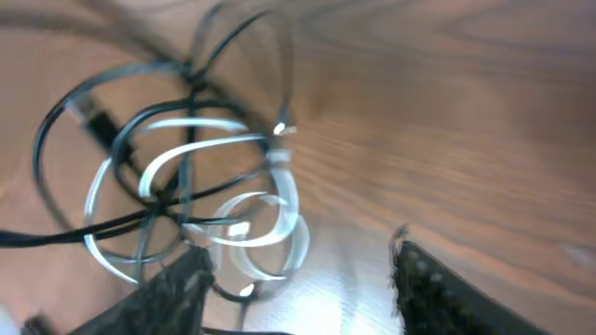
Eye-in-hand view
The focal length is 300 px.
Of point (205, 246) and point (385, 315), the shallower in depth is point (385, 315).
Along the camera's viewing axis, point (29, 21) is twenty-nine inches out.
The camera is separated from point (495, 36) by twelve inches.
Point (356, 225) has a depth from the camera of thirteen inches.
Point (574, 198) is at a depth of ten inches.
